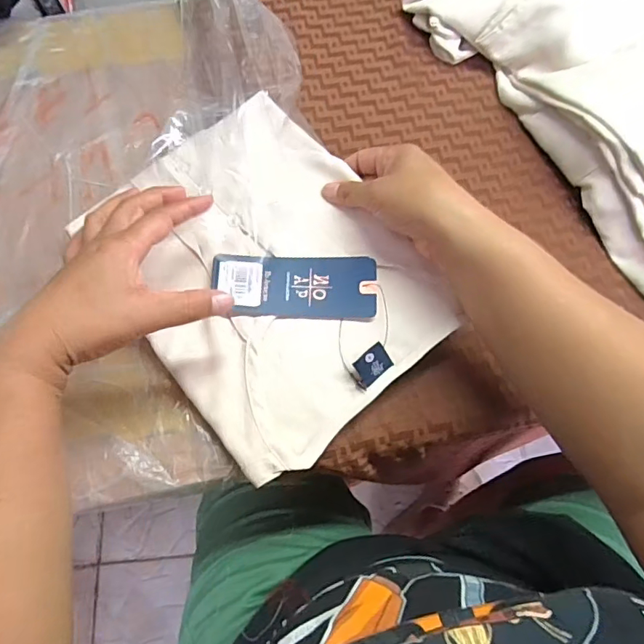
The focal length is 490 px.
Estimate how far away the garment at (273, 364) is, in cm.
36.6
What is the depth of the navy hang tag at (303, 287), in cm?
36.4
